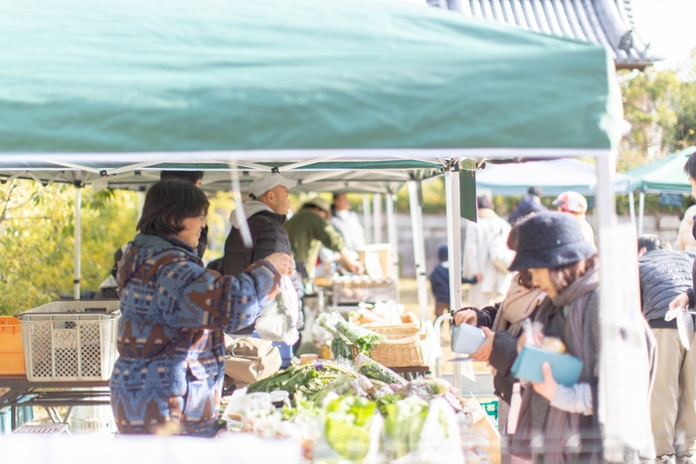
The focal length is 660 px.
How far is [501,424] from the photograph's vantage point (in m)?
2.72

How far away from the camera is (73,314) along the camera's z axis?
3.23m

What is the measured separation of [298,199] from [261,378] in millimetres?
12185

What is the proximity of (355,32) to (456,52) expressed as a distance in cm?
39

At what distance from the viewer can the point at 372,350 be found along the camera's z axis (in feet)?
11.9

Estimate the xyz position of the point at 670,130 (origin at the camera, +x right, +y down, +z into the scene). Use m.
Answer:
(6.08, -1.91, 12.37)

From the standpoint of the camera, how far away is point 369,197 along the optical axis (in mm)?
16047

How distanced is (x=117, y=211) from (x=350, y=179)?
262 cm

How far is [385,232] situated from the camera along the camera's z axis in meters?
17.3

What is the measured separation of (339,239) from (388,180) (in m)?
1.08

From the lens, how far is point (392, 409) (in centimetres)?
212

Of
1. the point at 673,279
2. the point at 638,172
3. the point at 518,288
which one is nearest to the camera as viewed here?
the point at 518,288

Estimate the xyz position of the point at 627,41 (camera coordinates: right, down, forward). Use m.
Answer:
(5.07, -3.45, 11.88)

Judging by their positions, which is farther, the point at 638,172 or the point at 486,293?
the point at 638,172

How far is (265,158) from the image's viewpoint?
1916mm

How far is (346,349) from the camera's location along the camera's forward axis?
3695mm

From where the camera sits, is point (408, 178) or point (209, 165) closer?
point (209, 165)

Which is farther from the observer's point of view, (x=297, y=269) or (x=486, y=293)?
(x=486, y=293)

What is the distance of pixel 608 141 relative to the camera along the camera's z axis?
1857mm

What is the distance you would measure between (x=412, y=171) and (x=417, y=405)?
374 centimetres

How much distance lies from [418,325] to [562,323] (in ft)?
6.56

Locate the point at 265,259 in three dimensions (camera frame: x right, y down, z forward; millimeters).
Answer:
(-302, 103, 2420)

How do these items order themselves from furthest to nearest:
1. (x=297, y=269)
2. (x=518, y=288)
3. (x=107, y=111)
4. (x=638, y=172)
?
1. (x=638, y=172)
2. (x=297, y=269)
3. (x=518, y=288)
4. (x=107, y=111)
